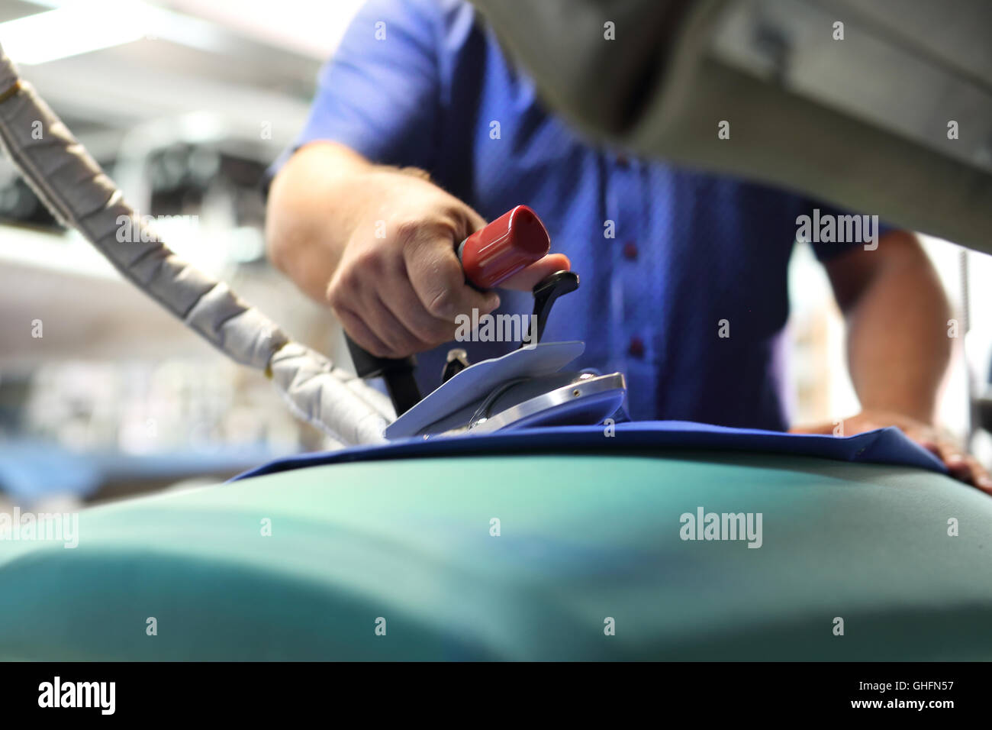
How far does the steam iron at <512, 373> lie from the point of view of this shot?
About 97.8 cm.
